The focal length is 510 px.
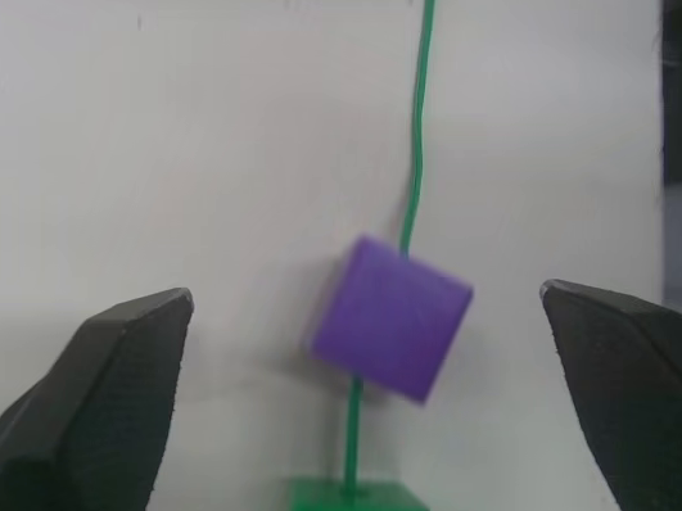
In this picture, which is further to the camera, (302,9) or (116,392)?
(302,9)

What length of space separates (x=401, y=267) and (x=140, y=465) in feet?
0.186

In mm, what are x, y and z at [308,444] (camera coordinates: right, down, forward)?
(-7, 42, 113)

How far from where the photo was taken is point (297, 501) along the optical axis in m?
0.092

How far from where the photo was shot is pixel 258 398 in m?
0.114

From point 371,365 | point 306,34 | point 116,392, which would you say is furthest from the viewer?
point 306,34

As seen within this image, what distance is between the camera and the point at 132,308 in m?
0.083

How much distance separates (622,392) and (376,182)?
72 mm

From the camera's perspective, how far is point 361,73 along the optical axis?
0.134 meters

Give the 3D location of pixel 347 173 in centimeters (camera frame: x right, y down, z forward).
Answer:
(0.1, -2.1, 12.8)

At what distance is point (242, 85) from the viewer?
129 millimetres

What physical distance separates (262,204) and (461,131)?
0.181 ft

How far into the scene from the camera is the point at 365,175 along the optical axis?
0.128 m

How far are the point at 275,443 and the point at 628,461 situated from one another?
0.069 metres

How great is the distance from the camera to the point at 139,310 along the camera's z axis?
8.2cm

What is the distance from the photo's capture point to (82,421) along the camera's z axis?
0.195 ft

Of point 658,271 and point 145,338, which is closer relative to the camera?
point 145,338

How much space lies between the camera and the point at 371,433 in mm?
113

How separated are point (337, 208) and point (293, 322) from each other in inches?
1.18

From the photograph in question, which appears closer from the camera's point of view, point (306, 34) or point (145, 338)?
point (145, 338)

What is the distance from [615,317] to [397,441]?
5.5cm

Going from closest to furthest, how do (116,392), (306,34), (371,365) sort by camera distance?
(116,392) → (371,365) → (306,34)

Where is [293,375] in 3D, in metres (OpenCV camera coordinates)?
(-0.011, 0.027, 0.116)
